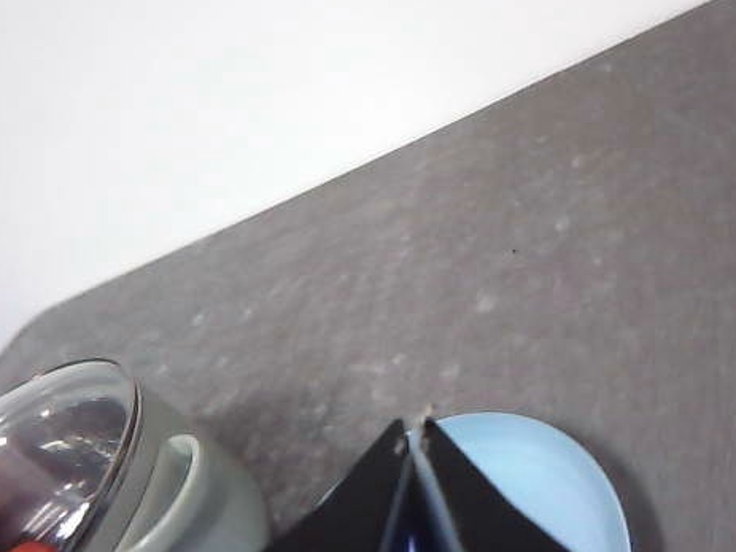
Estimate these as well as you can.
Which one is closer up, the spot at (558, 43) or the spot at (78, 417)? From the camera's viewpoint, the closer of the spot at (558, 43) and the spot at (78, 417) is the spot at (78, 417).
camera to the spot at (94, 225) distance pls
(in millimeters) Seen from the camera, the spot at (94, 225) lies at a depth of 980 millimeters.
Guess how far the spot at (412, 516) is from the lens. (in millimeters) The estimated depth of the spot at (412, 516) from the camera is 113 millimeters.
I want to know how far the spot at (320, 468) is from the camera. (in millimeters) The picture puts the spot at (320, 468) at a depth of 481 millimeters.
